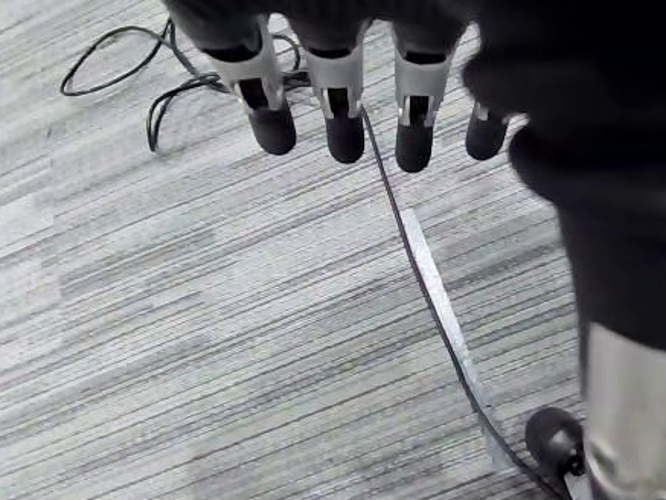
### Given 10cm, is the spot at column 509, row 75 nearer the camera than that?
Yes.

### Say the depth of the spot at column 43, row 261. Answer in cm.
I'd say 72.6cm.

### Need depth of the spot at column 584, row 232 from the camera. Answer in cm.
7.6cm from the camera.

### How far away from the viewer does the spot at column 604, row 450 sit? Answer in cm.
About 11.3cm from the camera.

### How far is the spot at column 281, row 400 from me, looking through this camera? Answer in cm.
Looks like 54.8cm.

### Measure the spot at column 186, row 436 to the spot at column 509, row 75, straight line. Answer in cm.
It's about 59.3cm.

